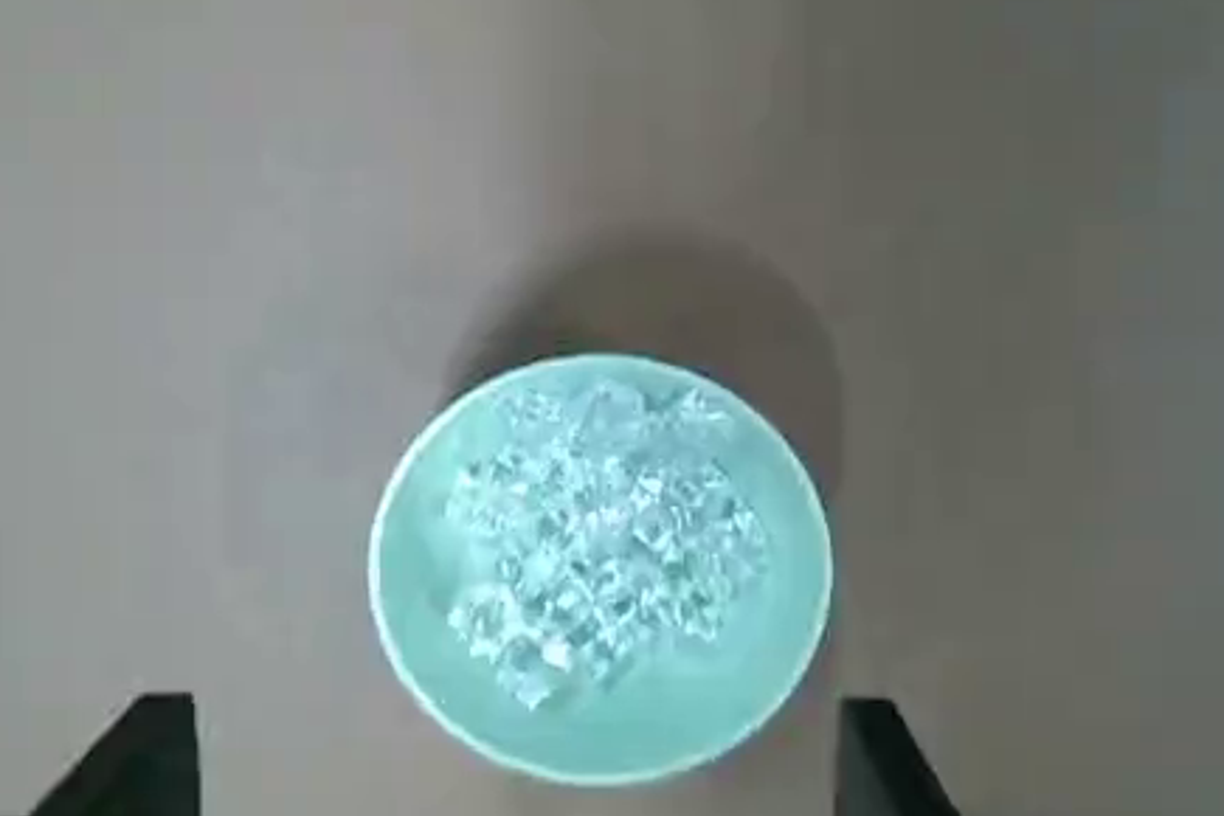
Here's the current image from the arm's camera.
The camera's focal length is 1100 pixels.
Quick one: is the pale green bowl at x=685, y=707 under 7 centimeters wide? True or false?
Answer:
false
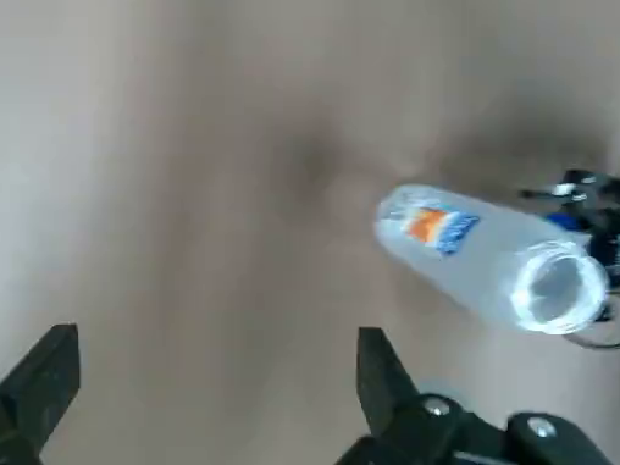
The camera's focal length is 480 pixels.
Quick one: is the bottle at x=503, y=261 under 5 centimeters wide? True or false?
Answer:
false
